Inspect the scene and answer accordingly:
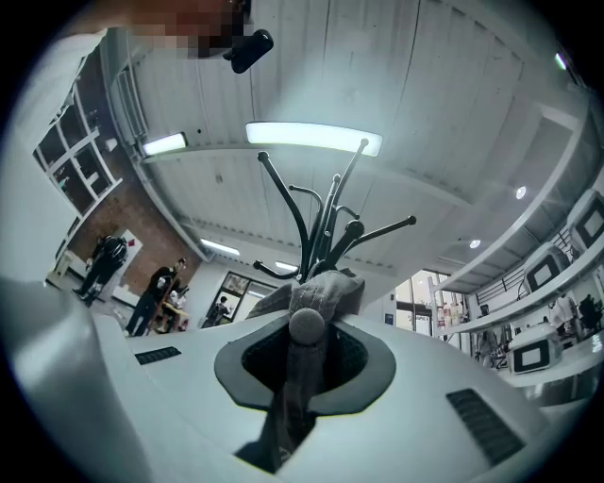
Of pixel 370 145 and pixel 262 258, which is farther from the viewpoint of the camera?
pixel 262 258

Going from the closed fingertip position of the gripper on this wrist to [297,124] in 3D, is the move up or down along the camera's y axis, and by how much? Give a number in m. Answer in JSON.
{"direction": "up", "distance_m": 0.946}

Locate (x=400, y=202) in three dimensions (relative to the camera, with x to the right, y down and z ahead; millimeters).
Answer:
(1147, -480, 1548)

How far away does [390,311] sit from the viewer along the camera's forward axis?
11.306 ft

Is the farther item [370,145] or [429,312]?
[429,312]

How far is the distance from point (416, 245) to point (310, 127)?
89.33 inches

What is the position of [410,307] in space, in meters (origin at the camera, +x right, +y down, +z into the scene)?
(3.073, 1.984, 3.518)

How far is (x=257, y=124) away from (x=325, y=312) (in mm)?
1410

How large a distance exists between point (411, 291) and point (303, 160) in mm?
4725

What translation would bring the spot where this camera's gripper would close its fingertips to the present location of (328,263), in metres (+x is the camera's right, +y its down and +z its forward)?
(0.030, -0.028, 0.048)

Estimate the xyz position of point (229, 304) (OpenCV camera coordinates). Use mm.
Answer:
(-2341, 1901, 3771)

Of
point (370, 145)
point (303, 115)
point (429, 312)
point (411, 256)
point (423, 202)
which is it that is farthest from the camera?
point (429, 312)

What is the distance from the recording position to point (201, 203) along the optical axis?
2605 mm

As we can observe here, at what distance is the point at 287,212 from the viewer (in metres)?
2.242

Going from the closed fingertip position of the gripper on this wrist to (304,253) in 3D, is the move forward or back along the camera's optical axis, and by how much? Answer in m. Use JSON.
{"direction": "forward", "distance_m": 0.140}

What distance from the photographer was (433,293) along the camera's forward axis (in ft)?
3.279

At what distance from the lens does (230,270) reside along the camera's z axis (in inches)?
169.08

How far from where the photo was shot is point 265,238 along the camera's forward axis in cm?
299.2

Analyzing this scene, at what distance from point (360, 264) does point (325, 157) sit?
213.6 cm

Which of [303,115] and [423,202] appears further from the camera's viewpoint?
[423,202]

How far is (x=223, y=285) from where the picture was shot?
13.291 ft

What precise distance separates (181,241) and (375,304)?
6.091 m

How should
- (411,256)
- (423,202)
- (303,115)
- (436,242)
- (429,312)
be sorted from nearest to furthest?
1. (303,115)
2. (423,202)
3. (436,242)
4. (411,256)
5. (429,312)

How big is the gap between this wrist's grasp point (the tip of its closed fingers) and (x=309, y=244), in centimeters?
15.6

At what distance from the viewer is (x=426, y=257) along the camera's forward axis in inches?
82.37

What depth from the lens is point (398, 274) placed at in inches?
100.30

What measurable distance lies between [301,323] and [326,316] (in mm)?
16
